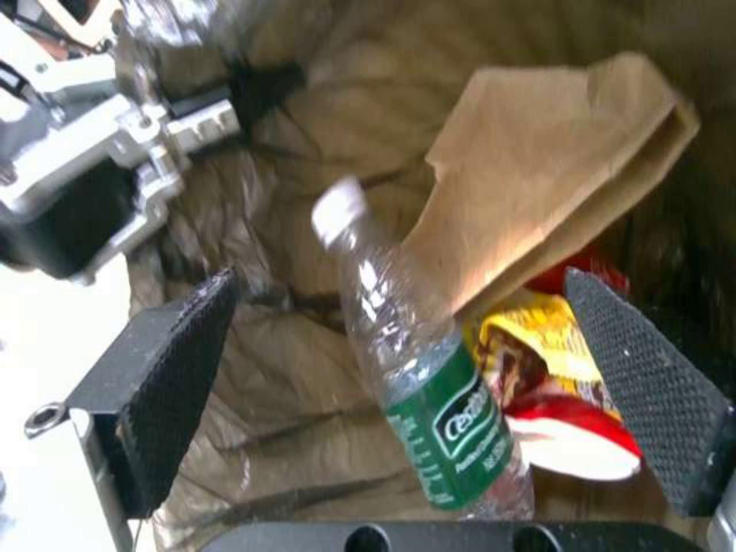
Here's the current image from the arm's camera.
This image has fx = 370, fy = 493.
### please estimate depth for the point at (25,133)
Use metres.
Roughly 0.149 m from the viewpoint.

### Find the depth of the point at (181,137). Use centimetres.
That's 17.2 cm.

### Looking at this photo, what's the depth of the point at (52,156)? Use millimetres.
Roughly 147 mm from the viewpoint.

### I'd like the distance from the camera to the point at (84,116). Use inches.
6.1 in or so.

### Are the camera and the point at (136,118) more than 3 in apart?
yes

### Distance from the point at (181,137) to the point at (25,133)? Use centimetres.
Just about 5.6 cm.

